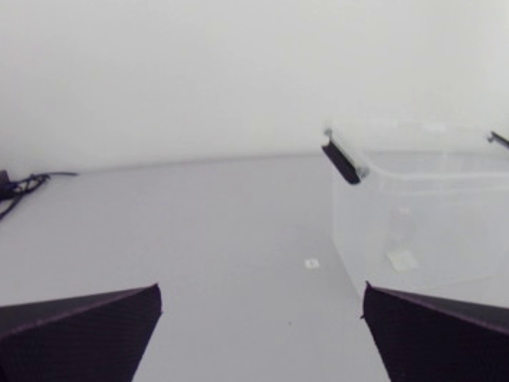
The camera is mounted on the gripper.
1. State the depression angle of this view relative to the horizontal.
28°
